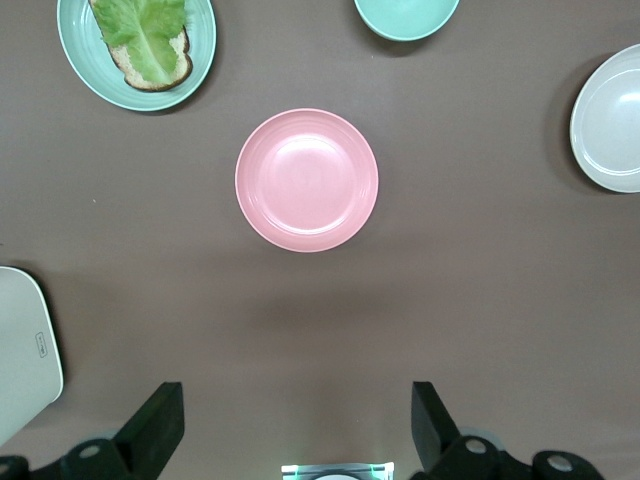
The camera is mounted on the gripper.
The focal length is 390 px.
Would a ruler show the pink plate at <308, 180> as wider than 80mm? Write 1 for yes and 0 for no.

1

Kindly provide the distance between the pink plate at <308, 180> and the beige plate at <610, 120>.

430mm

